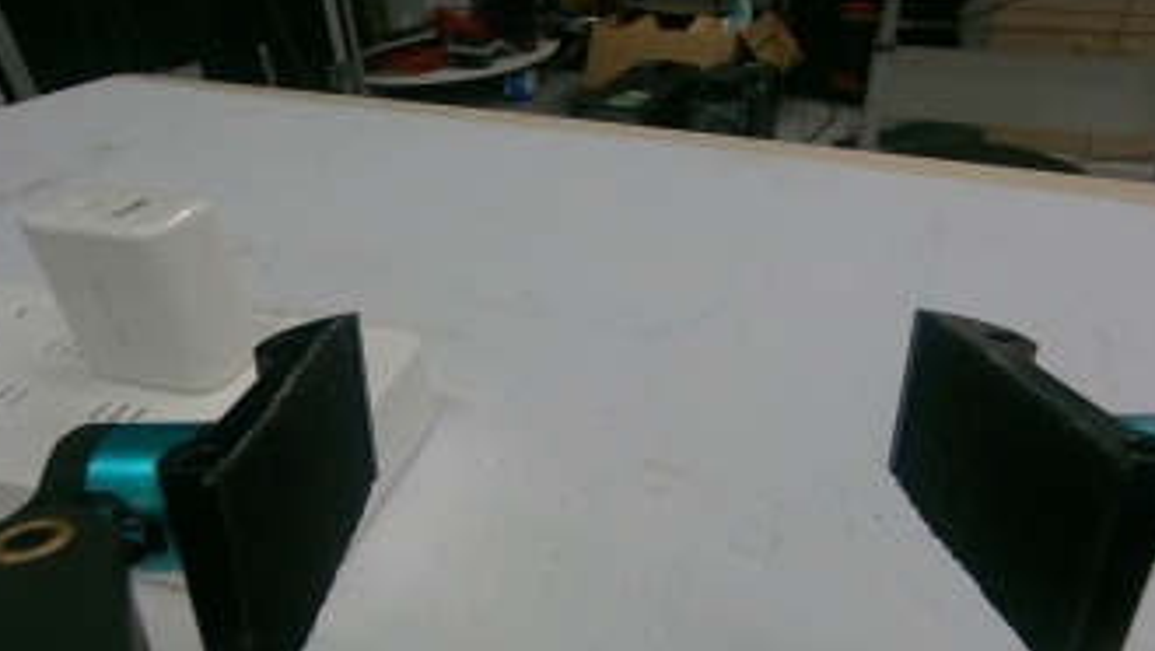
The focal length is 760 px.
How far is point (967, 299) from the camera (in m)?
0.293
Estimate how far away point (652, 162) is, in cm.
42.3
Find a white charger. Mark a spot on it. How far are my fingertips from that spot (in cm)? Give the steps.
Where the fingertips would meet: pixel (634, 445), depth ~ 11.2 cm
White charger: pixel (127, 246), depth ~ 18.8 cm
Forward = object depth - fingertip depth = 18.8 - 11.2 = 7.6 cm
Right of the fingertips ~ -12.0 cm
Down from the fingertips ~ -4.5 cm
Total distance = sqrt(forward**2 + right**2 + down**2) = sqrt(7.6**2 + (-12.0)**2 + (-4.5)**2) = 14.9 cm
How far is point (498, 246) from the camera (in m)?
0.346
